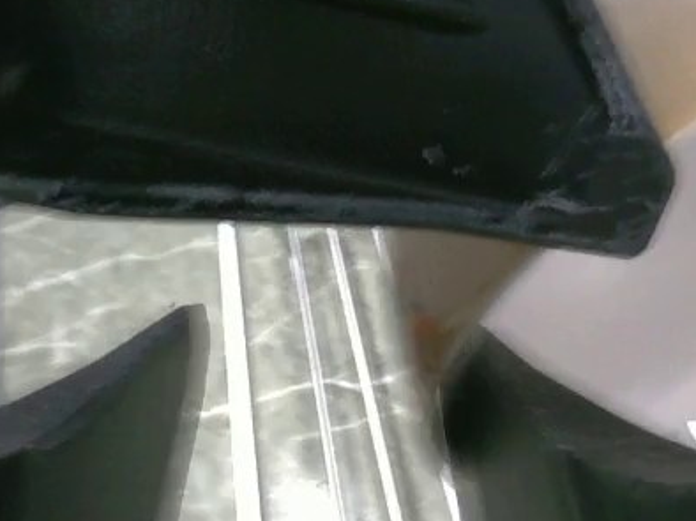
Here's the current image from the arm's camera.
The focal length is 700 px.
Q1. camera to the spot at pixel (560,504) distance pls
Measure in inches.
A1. 2.8 inches

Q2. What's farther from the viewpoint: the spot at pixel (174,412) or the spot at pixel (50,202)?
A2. The spot at pixel (174,412)

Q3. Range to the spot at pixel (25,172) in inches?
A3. 2.4 inches

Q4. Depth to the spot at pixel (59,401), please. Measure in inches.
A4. 3.7 inches

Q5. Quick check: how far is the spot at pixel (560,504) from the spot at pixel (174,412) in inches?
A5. 3.1 inches

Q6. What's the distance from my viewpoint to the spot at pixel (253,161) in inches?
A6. 2.7 inches

